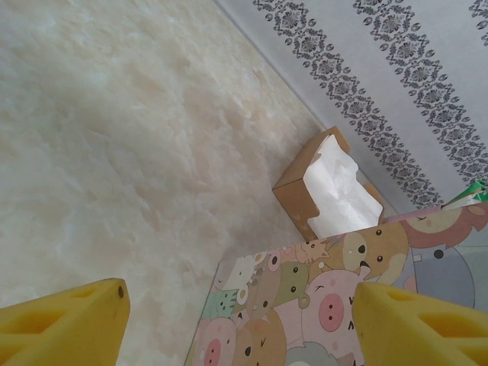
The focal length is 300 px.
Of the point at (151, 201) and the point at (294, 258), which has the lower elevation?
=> point at (151, 201)
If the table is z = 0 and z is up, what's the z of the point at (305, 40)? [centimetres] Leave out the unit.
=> 6.9
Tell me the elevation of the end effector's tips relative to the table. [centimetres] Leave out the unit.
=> 21.3
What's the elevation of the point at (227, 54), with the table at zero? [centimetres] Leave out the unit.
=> 0.0
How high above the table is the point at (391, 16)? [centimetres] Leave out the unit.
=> 20.9
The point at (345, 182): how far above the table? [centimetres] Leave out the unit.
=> 4.3
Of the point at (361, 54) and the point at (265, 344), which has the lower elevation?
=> point at (265, 344)
